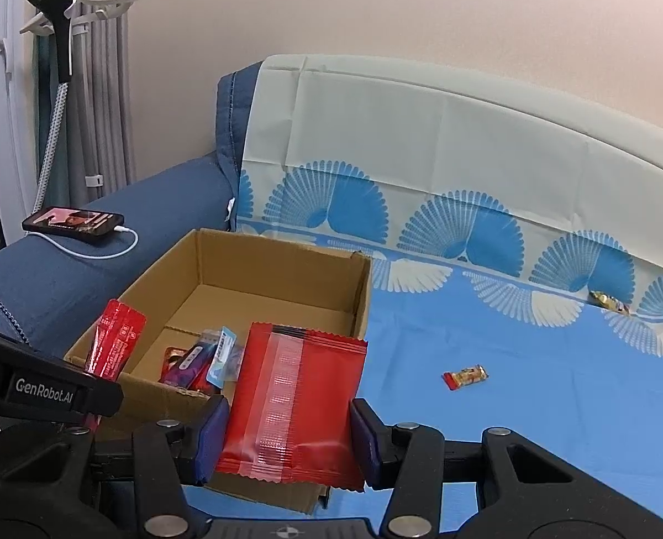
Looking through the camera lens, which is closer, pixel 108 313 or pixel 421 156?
pixel 108 313

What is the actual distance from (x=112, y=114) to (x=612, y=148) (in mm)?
1287

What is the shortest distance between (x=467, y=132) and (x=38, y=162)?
1078 mm

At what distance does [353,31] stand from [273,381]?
97.5 centimetres

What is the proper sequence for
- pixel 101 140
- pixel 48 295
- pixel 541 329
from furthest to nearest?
pixel 101 140 → pixel 541 329 → pixel 48 295

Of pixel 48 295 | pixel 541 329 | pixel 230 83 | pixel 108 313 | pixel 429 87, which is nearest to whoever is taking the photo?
pixel 108 313

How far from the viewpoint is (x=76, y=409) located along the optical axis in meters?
0.135

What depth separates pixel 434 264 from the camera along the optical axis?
856 millimetres

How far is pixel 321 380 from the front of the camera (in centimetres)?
15.0

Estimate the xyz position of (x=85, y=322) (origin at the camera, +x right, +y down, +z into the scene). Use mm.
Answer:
(-316, 63, 464)

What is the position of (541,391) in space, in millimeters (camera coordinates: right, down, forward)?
(324, 175, 553)

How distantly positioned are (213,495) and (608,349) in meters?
0.714

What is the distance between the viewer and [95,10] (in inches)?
27.57

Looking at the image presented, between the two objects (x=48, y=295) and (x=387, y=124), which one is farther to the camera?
(x=387, y=124)

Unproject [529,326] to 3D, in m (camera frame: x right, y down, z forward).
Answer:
(0.369, 0.098, 0.700)

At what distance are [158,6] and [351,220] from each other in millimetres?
859

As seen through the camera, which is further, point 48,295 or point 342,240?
point 342,240

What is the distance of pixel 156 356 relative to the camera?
1.647 feet

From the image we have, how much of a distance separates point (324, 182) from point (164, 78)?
24.80 inches

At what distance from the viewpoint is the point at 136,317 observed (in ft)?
0.691

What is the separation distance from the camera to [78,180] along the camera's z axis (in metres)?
0.919

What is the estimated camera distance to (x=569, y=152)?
737 millimetres

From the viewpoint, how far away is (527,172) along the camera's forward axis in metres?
0.771
